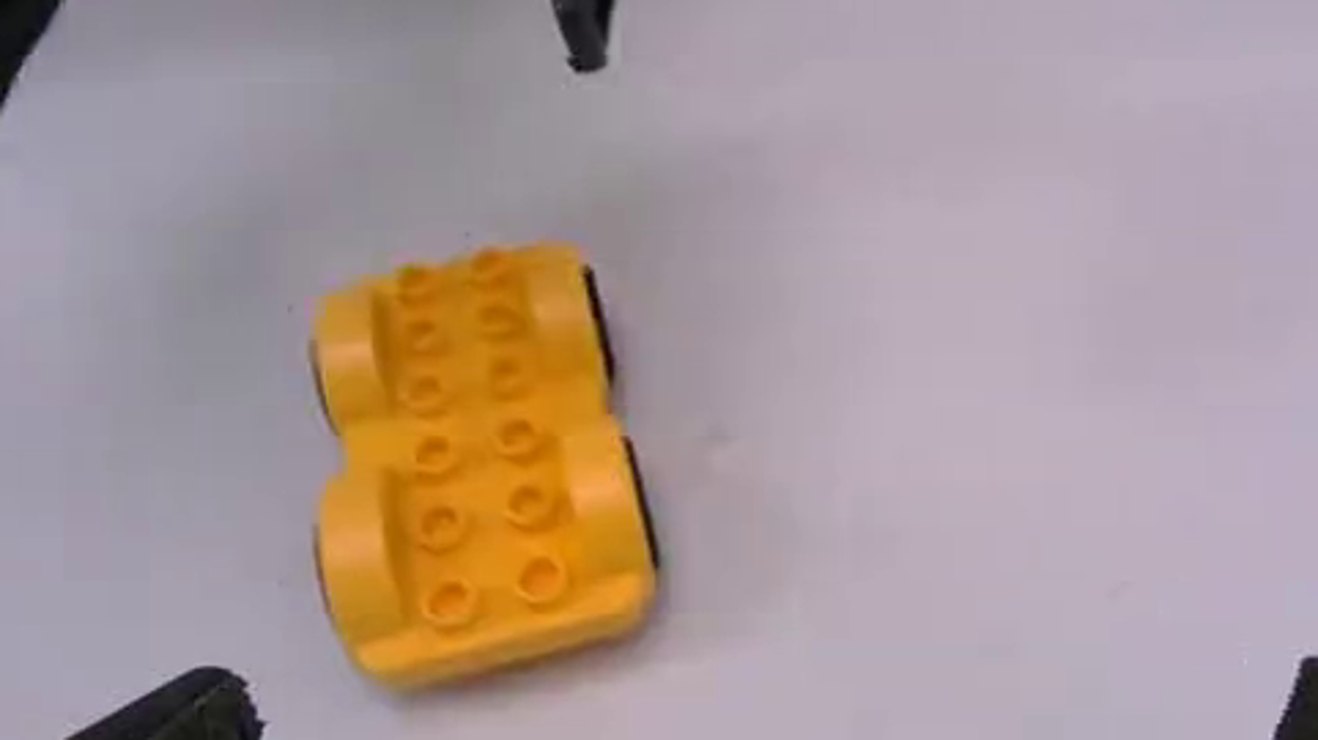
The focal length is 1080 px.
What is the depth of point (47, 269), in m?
0.27
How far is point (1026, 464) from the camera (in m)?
0.23
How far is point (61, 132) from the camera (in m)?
0.31
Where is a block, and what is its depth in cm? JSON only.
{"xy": [500, 324], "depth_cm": 22.4}
